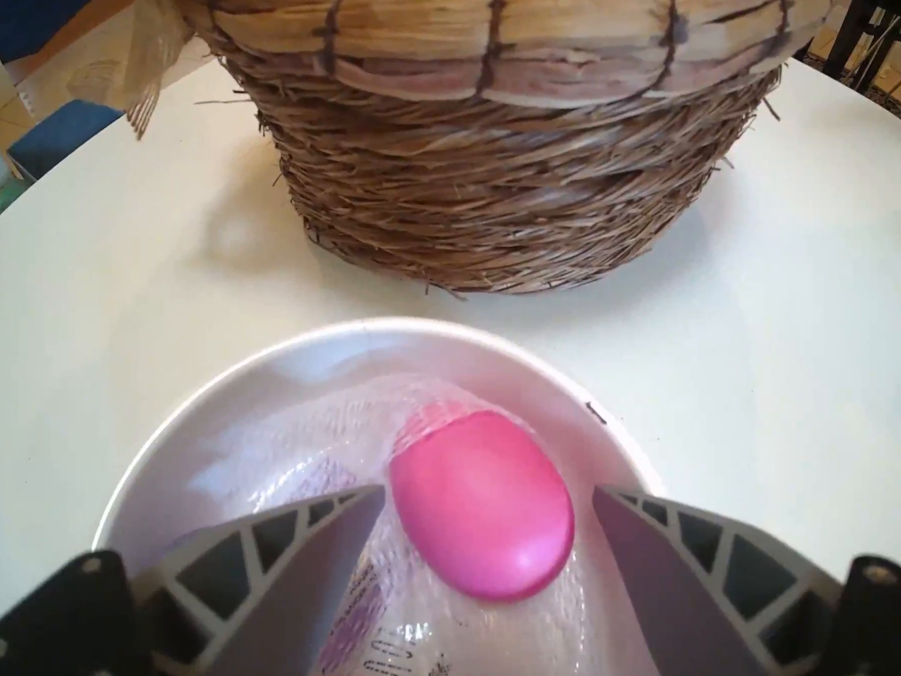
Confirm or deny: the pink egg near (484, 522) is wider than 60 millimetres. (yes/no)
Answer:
no
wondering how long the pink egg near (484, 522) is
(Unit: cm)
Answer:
6.2 centimetres
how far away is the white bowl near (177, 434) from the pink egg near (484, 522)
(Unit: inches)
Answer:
3.3 inches
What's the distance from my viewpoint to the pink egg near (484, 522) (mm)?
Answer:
117 millimetres
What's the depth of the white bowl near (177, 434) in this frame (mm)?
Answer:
121 millimetres
